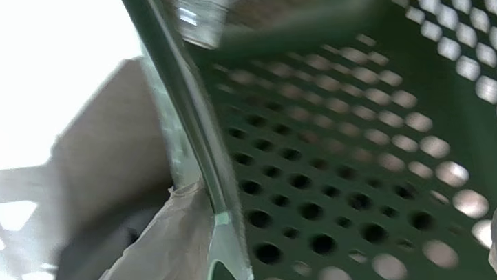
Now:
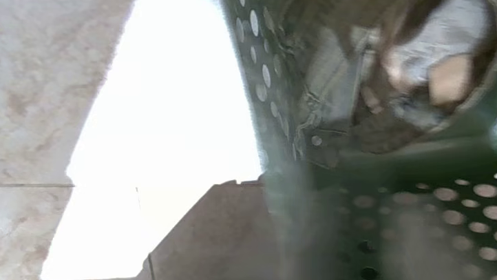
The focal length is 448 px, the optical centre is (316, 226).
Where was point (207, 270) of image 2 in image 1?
[122, 154]
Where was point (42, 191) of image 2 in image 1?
out of view
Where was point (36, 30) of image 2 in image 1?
out of view
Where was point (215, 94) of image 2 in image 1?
out of view
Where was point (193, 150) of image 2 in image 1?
[96, 18]
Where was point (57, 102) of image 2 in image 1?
out of view
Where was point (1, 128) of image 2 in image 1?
out of view
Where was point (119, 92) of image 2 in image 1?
out of view
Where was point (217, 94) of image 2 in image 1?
out of view
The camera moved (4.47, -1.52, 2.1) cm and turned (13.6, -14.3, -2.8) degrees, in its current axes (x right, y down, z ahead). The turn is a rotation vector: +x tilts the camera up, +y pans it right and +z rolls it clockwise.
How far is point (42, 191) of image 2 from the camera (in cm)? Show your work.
Match in image 1: out of view, so can't triangulate
Depth by eye ≈ 47.3 cm
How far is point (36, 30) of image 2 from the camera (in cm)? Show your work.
Match in image 1: out of view, so can't triangulate
Depth by eye ≈ 39.8 cm
